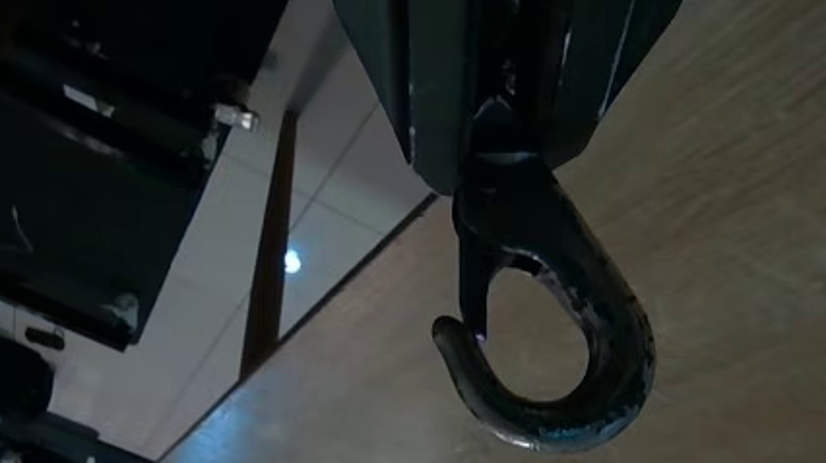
The real width of the dark metal hook clasp is roughly 2.3 centimeters.
Seen from the camera, the dark metal hook clasp lies at a depth of 8.7 centimeters.
